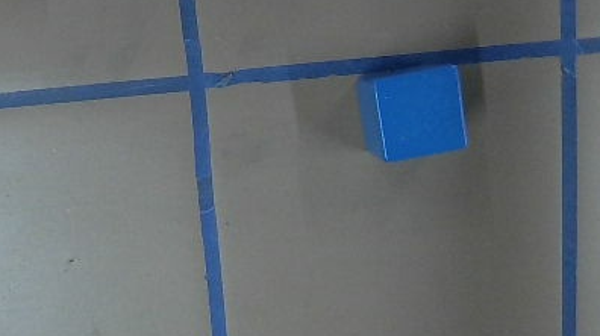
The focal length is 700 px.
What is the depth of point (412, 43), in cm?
44.6
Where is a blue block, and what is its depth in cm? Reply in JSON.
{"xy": [412, 109], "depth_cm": 40.3}
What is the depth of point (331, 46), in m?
0.446
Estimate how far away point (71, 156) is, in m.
0.457
